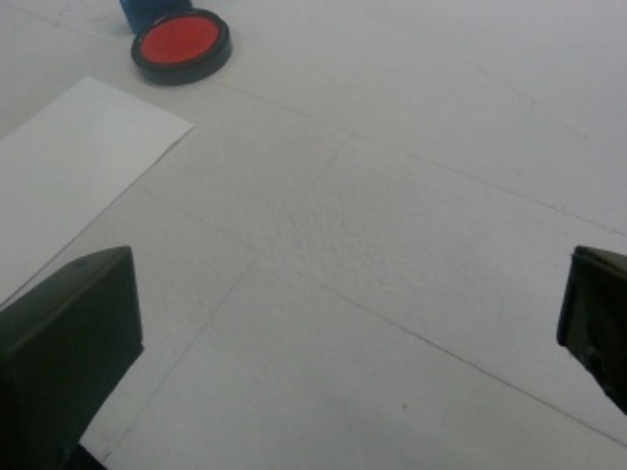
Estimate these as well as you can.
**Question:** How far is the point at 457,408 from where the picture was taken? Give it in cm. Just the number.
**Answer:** 16.5

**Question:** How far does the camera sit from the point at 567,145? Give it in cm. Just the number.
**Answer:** 22.9

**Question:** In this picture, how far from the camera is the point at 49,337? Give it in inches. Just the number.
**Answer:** 2.4

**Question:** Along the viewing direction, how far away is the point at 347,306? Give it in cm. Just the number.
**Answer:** 19.1

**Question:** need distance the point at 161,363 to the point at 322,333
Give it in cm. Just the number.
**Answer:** 7.1

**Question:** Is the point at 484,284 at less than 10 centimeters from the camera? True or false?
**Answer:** False

